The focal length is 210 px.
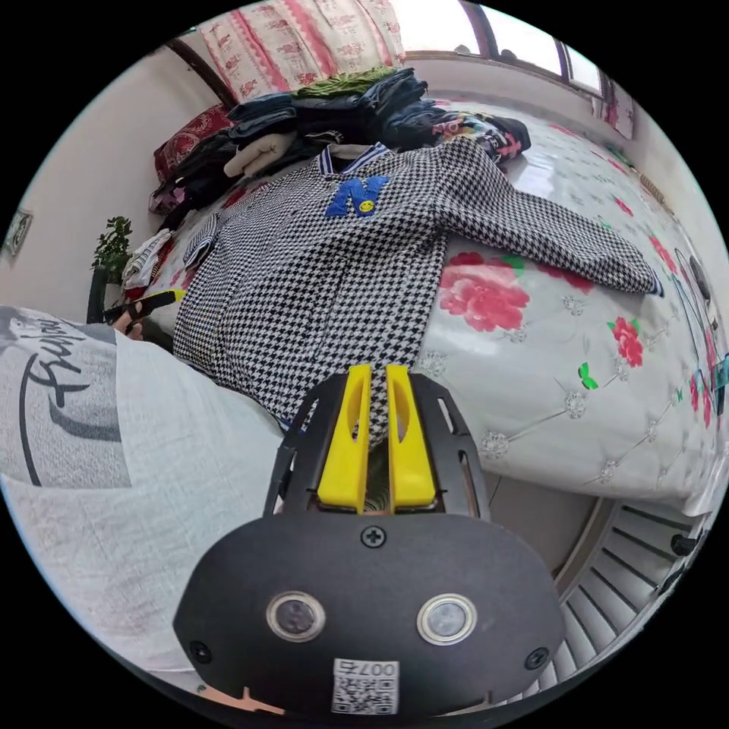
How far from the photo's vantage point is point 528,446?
8.21 inches

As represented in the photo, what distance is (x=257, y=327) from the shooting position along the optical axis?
13.87 inches

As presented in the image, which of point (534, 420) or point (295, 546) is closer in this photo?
point (295, 546)

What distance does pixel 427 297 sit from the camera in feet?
0.94

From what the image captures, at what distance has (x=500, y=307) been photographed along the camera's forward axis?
26.0cm

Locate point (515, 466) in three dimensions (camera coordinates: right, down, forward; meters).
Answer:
(0.194, 0.119, 0.215)

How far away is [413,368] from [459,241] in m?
0.24

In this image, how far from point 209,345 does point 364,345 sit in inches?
13.53

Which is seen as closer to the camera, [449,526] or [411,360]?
[449,526]

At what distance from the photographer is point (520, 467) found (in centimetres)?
21.2

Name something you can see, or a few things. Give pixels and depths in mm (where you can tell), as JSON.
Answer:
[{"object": "bed", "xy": [547, 364], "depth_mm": 219}, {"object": "shirt", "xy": [319, 280]}]

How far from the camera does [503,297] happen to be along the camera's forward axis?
262 mm

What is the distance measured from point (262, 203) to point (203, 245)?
0.23m

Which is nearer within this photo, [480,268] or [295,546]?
[295,546]

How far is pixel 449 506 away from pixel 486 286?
319 millimetres

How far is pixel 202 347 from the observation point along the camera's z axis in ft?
1.29

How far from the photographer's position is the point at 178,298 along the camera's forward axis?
513 millimetres

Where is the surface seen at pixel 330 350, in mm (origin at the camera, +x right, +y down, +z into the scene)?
(-48, -32, 308)
